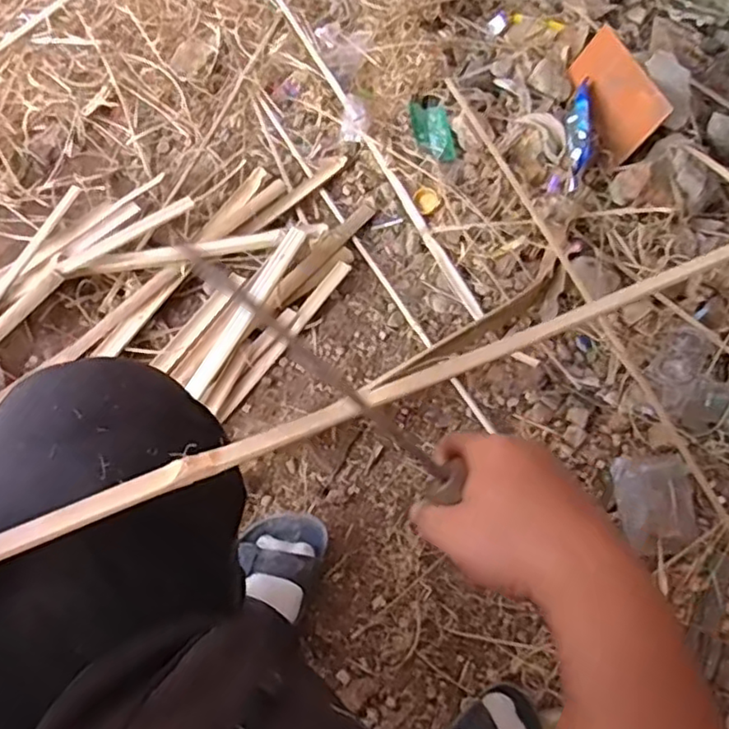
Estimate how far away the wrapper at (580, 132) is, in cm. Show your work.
Opposite edges: (582, 81), (582, 174)
Real span: about 14.1 cm
Span in pixels = 174 - 81 = 93 px
Focal length: about 640 px
Distance = focal length * real span / span in pixels = 640 * 14.1 / 93 = 97.0 cm
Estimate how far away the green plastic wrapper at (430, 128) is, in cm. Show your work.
Opposite edges: (420, 102), (440, 161)
Real span: about 9.7 cm
Span in pixels = sqrt((440 - 420)^2 + (161 - 102)^2) = 62 px
Distance = focal length * real span / span in pixels = 640 * 9.7 / 62 = 100.1 cm
